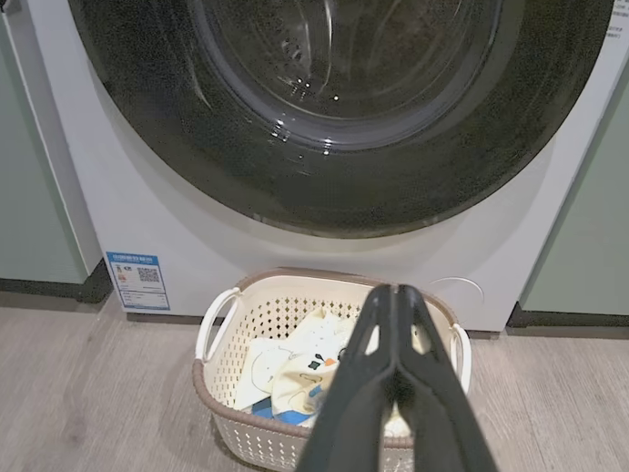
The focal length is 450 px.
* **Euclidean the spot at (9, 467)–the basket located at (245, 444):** 29.8cm.
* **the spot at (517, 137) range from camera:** 43.9cm.
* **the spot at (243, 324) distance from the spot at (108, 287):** 29.5cm.
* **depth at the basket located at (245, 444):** 50.5cm.
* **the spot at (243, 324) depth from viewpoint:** 61.7cm.
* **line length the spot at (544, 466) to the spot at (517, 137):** 43.2cm.
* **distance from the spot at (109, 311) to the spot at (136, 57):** 46.1cm.
